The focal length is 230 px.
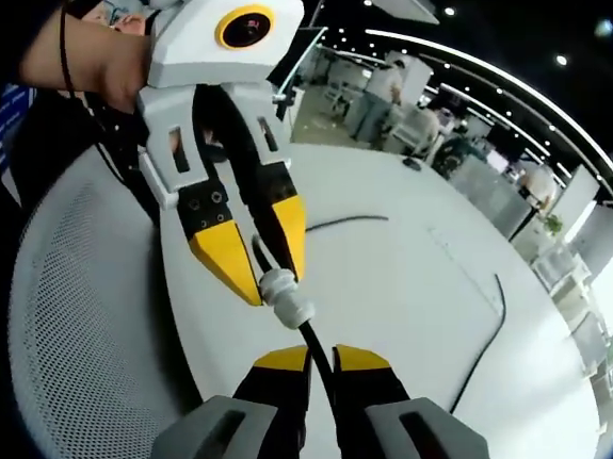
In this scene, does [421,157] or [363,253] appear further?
[421,157]

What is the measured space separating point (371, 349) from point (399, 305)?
9.9cm

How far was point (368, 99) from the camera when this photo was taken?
9.812 ft

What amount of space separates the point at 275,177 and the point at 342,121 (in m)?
4.435

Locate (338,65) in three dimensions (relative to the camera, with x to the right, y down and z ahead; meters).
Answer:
(0.723, -3.947, 4.324)

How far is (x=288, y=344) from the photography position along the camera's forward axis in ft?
0.772

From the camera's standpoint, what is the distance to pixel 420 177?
848 mm

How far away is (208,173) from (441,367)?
0.371 meters

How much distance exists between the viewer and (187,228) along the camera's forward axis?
95mm

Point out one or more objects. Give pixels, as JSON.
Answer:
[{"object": "black cable", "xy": [312, 341]}]

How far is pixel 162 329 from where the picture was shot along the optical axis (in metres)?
0.207

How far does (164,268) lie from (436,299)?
447 millimetres

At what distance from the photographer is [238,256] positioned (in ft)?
0.350

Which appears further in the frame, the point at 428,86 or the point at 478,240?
the point at 428,86

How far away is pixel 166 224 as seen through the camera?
311mm

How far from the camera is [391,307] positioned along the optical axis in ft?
1.034

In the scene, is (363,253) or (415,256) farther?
(415,256)

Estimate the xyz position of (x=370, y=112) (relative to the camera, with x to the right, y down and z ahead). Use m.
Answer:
(0.959, -1.801, 3.019)
